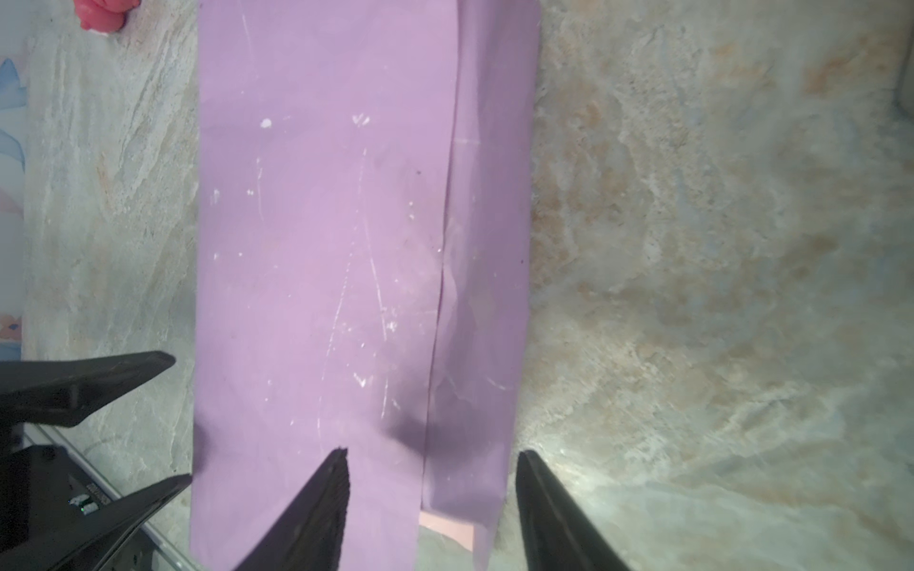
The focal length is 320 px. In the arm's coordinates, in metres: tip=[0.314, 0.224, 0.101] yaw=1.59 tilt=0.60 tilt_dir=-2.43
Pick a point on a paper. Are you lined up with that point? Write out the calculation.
Paper: at (347, 242)
Going straight down, the gripper lands at: (496, 381)
Error right in the image ≈ -0.034 m
Error up in the image ≈ 0.064 m
Image right, in the arm's axes = (cos(yaw), sin(yaw)) = (cos(1.59), sin(1.59)) = (-0.019, 1.000)
Image up, in the arm's axes = (-sin(yaw), cos(yaw)) = (-1.000, -0.019)
Move = error right × image right + error up × image up = -0.034 × (-0.019, 1.000) + 0.064 × (-1.000, -0.019) = (-0.063, -0.035) m
Goal = tip + move = (0.314, 0.224) + (-0.063, -0.035) = (0.251, 0.189) m
Distance to move = √((-0.063)² + (-0.035)²) = 0.072 m
Lined up (within 0.02 m)? 0.072 ≥ 0.02, so no
